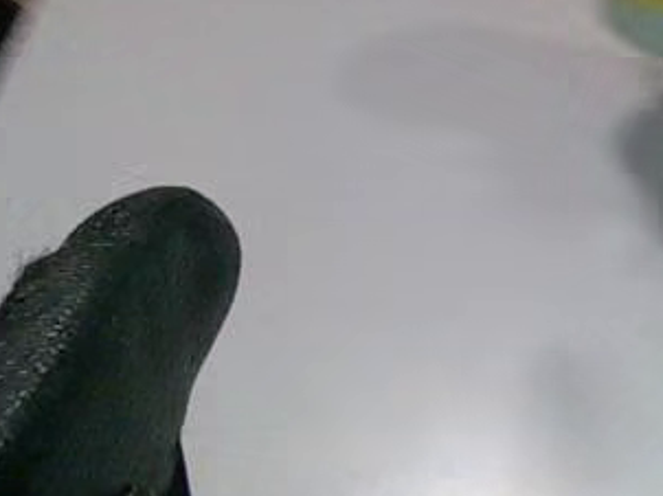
1. Does pixel (185, 279) appear deeper in the image than pixel (576, 303)? Yes or no?
No.
2. Estimate how far from the lens pixel (416, 113) is. (Unit: m) No need to be exact.
0.37
3. If I'm looking through this camera, how far away is pixel (86, 308) in m? No need to be exact.
0.07
